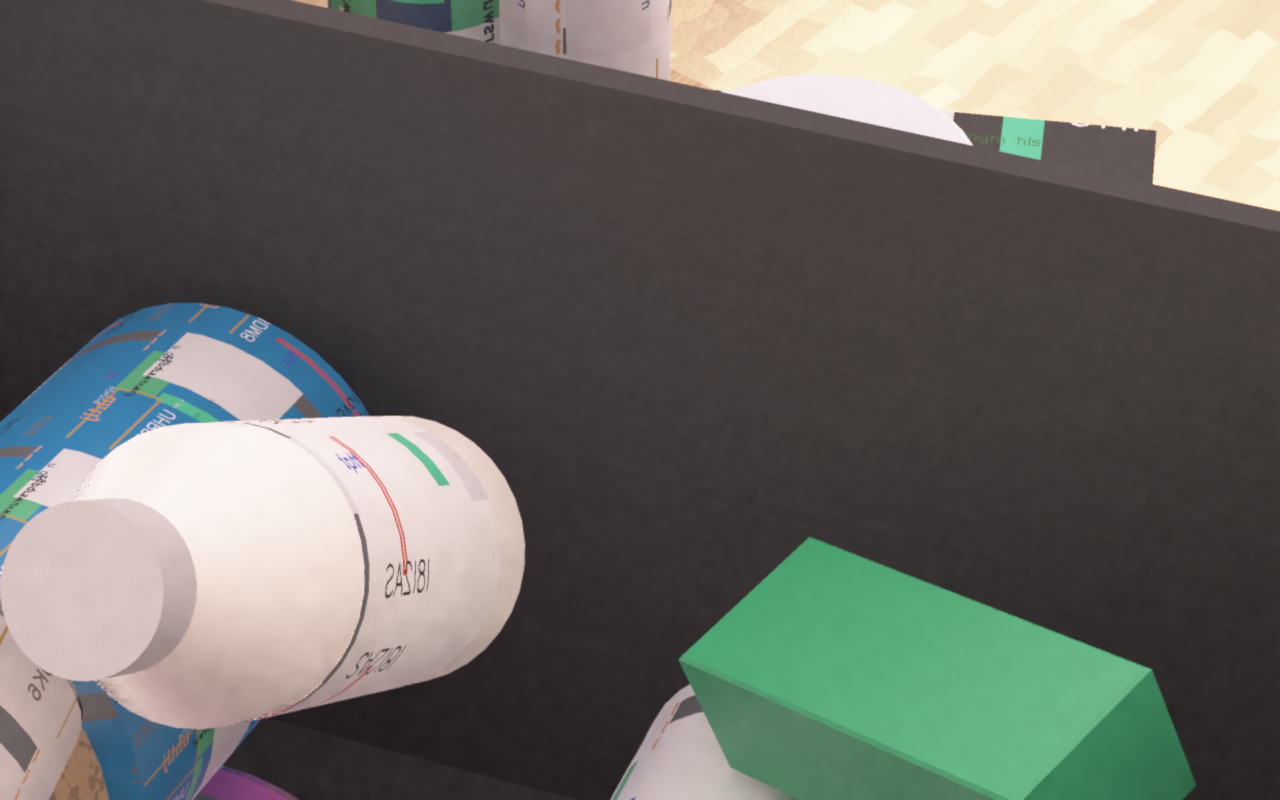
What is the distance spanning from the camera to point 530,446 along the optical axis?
0.817m

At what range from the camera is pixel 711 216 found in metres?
0.756

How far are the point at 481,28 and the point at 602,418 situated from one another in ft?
0.873

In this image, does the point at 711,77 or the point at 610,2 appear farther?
the point at 711,77

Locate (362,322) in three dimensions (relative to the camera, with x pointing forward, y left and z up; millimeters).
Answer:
(810, 61, 17)

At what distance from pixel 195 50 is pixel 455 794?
0.211 meters

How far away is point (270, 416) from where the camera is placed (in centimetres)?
77.0

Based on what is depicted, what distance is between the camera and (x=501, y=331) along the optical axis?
79.8 cm

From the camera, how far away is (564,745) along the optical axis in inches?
34.58

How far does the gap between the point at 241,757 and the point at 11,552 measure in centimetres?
29.4

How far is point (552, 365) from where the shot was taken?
2.622 feet

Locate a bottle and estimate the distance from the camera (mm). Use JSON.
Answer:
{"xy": [268, 566], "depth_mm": 631}

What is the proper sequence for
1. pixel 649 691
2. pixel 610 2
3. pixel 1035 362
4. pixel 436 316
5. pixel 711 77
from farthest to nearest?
1. pixel 711 77
2. pixel 610 2
3. pixel 649 691
4. pixel 436 316
5. pixel 1035 362

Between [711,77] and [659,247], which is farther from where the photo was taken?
[711,77]

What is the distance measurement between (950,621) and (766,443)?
4.21 inches

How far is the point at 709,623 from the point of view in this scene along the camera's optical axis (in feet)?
2.737

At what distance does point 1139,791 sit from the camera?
67.1cm

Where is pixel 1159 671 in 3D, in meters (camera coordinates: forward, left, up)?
(0.796, -0.113, -0.059)
